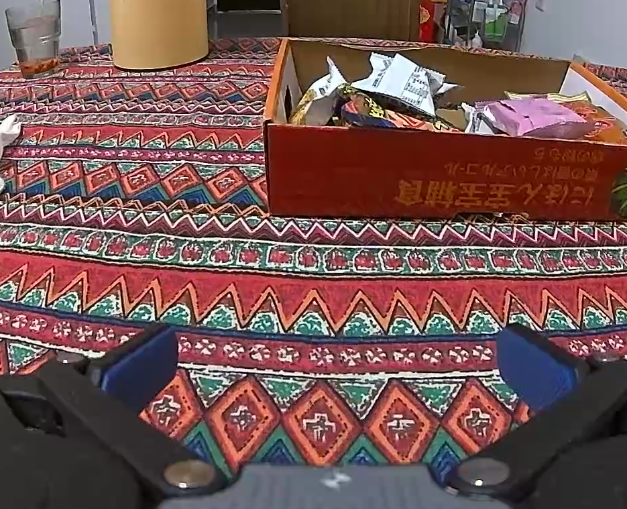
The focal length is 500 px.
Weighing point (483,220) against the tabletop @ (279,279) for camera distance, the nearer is the tabletop @ (279,279).
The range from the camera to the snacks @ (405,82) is 0.349 meters.
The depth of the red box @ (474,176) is 0.326 meters.
